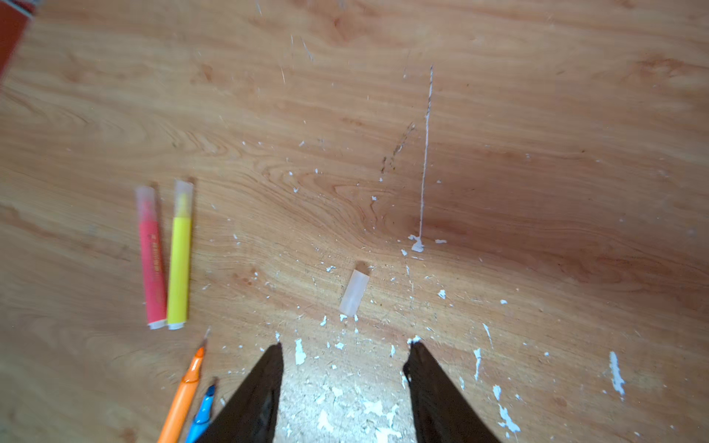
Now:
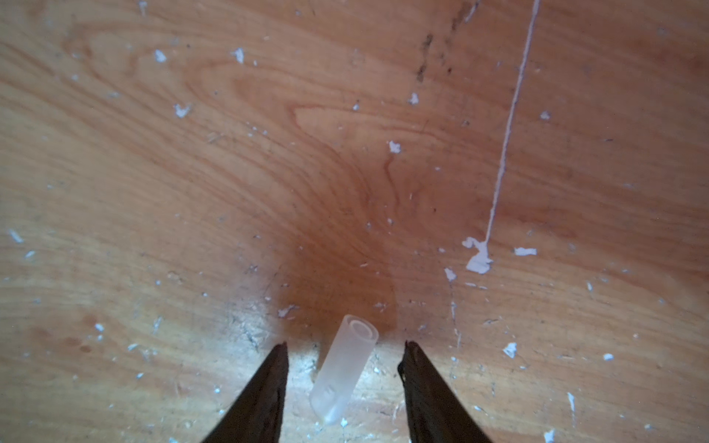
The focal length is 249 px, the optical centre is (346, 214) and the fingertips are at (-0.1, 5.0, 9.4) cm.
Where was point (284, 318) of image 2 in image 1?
[328, 272]
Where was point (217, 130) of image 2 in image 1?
[307, 195]
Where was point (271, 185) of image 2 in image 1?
[325, 214]
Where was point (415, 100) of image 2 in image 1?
[381, 180]
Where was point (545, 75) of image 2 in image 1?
[436, 166]
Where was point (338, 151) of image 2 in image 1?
[351, 200]
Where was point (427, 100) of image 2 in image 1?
[386, 180]
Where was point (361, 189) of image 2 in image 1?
[361, 215]
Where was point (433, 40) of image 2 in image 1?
[386, 159]
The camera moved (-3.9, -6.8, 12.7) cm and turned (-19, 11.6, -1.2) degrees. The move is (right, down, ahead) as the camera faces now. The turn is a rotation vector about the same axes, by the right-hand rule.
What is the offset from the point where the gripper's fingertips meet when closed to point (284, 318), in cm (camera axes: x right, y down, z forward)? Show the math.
Match in image 1: (328, 272)
Lens distortion: small
With the camera's turn undone = (328, 272) rotated by (19, -11.6, 1.2) degrees = (276, 188)
Shift in y = 188 − 318 = -130 px
Pixels from centre = 188 − 214 = -26 px
Depth = (focal length × move down − pixels from centre × move ahead) ÷ shift = (249 × (-6.8) − (-26) × 12.7) ÷ (-130) = (-1693.2 − (-330.2)) ÷ (-130) = -1363 ÷ (-130) = 10.5 cm
Right of the camera ≈ -2.6 cm
Down from the camera ≈ 4.1 cm
Offset = (right, down, depth) − fingertips = (-2.6, 4.1, 10.5) − (-0.1, 5.0, 9.4) = (-2.5, -0.9, 1.1) cm
Between the fingers? maybe
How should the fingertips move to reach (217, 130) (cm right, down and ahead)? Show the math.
Match in image 1: (307, 195)
Lens distortion: small
With the camera's turn undone = (307, 195) rotated by (19, -11.6, 1.2) degrees = (248, 101)
Shift in x = 248 − 217 = 31 px
Pixels from centre = 248 − 346 = -98 px
Depth = (focal length × move right − pixels from centre × move ahead) ÷ shift = (249 × (-3.9) − (-98) × 12.7) ÷ 31 = (-971.1 − (-1244.6)) ÷ 31 = 273.5 ÷ 31 = 8.8 cm
Right of the camera ≈ -4.6 cm
Down from the camera ≈ -2.7 cm
Offset = (right, down, depth) − fingertips = (-4.6, -2.7, 8.8) − (-0.1, 5.0, 9.4) = (-4.5, -7.7, -0.6) cm
Between the fingers? no
